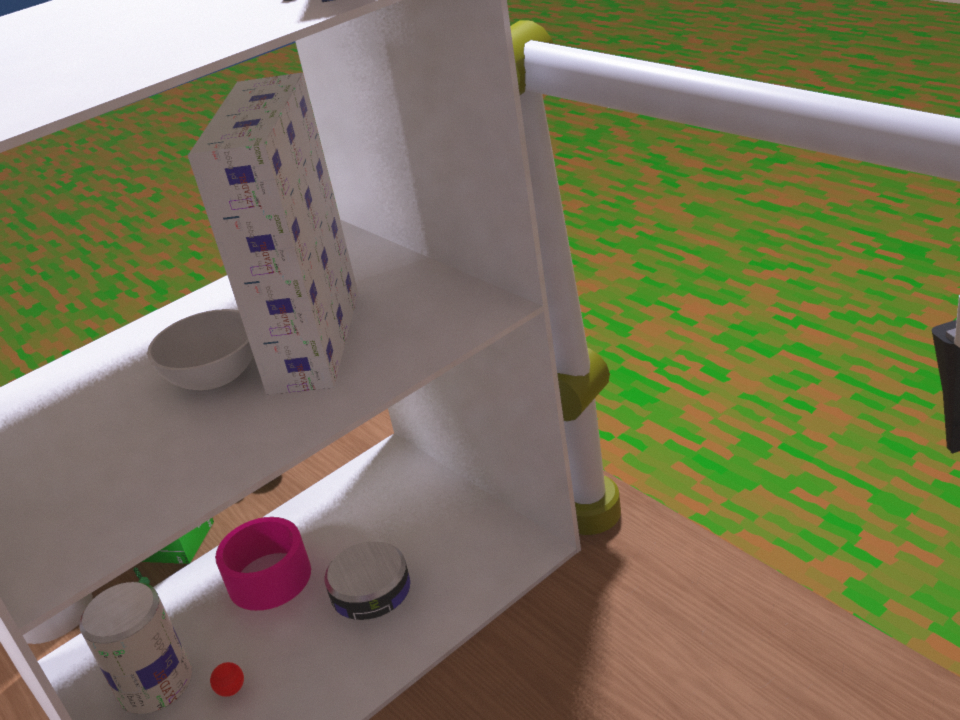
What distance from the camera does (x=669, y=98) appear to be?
30.73 inches

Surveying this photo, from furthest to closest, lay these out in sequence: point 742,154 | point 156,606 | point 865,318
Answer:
point 742,154 → point 865,318 → point 156,606

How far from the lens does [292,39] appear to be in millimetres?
672

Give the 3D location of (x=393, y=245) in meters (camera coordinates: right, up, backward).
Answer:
(-0.089, 0.118, -1.067)

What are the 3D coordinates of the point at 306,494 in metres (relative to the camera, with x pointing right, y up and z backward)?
(-0.206, -0.160, -1.232)

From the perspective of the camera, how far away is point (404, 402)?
4.065 ft

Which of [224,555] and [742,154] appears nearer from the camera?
[224,555]

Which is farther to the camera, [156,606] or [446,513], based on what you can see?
[446,513]

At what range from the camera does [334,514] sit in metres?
1.194

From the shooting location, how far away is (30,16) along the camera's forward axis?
830 mm

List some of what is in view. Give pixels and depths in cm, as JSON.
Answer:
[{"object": "can", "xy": [136, 647], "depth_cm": 94.5}, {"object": "box", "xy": [278, 231], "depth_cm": 78.4}]

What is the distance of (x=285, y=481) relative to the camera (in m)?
1.268

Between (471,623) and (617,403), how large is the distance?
1722mm

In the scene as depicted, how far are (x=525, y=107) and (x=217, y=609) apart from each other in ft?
2.017

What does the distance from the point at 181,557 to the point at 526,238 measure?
22.36 inches

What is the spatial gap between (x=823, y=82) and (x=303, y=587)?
383.6 centimetres

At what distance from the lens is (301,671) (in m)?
1.009

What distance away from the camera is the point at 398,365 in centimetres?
87.9
